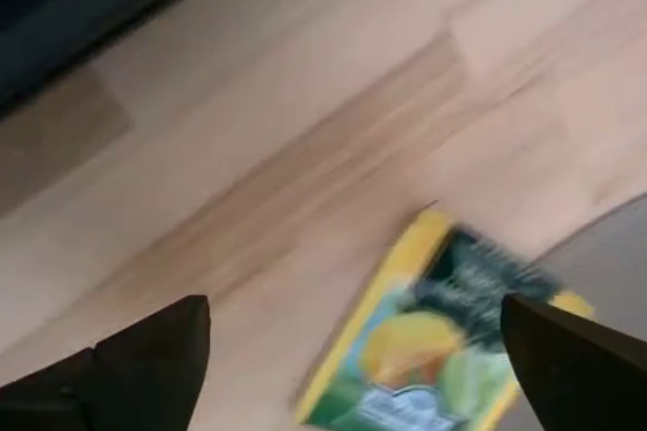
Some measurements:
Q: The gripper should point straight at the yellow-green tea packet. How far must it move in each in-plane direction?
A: Needs 2.5 cm right and 1.8 cm down to point at the yellow-green tea packet.
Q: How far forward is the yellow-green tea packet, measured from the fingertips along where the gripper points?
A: I'd say 1.3 cm.
